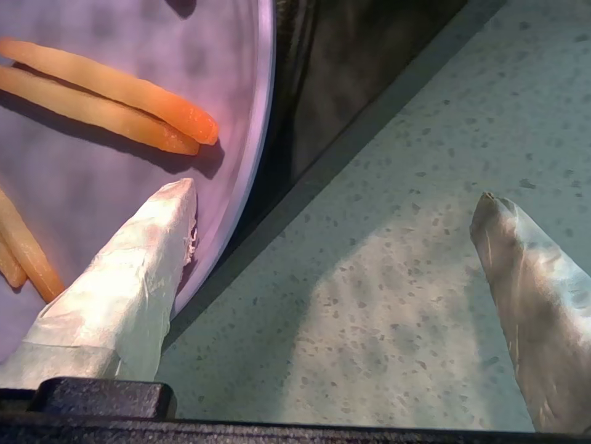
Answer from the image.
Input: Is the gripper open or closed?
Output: The gripper is open, with its two fingers spread wide apart.
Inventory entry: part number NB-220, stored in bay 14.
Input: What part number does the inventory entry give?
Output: NB-220
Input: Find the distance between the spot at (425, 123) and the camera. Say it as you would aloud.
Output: sixteen centimetres
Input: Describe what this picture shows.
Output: A wrist camera looks down past two tape-wrapped gripper fingers at a purple plate holding orange and yellow sticks, beside a pale speckled surface.
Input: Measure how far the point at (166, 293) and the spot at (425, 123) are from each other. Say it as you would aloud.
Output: twelve centimetres
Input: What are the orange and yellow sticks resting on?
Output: On the purple plate.
